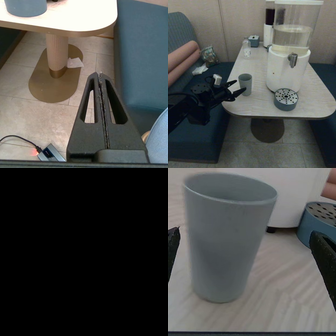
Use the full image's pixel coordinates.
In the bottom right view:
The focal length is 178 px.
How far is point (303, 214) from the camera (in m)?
0.303
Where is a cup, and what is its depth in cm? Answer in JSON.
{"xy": [226, 235], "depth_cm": 13.2}
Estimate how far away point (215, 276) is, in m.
0.160
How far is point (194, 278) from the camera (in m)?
0.177
